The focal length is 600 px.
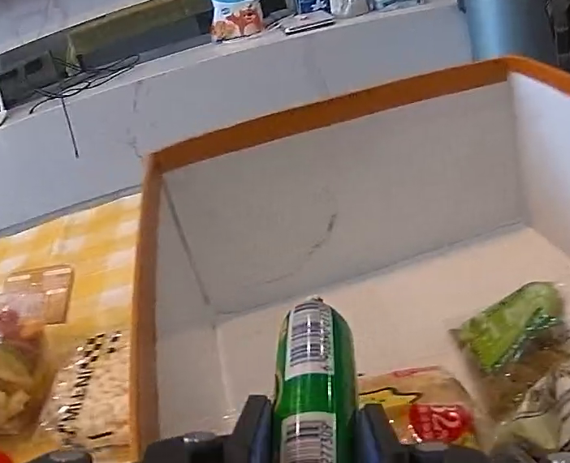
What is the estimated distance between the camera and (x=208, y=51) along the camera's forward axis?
172.0 centimetres

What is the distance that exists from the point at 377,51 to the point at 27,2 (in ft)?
3.56

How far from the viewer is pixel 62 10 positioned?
68.05 inches

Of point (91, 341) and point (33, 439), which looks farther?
point (91, 341)

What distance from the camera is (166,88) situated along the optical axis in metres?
1.64

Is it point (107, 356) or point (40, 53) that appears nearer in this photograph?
point (107, 356)

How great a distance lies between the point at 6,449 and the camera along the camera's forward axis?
0.30 m

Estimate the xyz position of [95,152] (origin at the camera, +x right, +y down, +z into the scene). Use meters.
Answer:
(-0.544, -0.230, 1.684)

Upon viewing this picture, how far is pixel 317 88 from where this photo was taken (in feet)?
5.57

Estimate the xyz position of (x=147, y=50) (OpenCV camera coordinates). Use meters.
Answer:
(-0.436, -0.574, 1.836)

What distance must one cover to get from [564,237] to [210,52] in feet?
4.96

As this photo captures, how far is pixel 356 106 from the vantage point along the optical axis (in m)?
0.32

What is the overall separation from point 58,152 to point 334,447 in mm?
1709

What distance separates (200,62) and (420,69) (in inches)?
24.55

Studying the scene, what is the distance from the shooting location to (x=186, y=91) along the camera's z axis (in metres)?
1.65

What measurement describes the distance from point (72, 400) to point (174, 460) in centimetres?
24.1

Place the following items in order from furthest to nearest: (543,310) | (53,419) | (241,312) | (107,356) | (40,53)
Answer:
(40,53) → (241,312) → (107,356) → (53,419) → (543,310)

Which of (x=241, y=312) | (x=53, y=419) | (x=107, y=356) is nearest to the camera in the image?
(x=53, y=419)

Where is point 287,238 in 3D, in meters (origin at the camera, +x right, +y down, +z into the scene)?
(0.002, 0.004, 0.348)

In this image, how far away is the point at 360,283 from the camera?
355mm

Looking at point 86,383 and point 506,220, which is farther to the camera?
point 506,220

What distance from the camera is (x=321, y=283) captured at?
0.36 meters

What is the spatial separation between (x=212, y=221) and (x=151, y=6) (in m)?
1.64
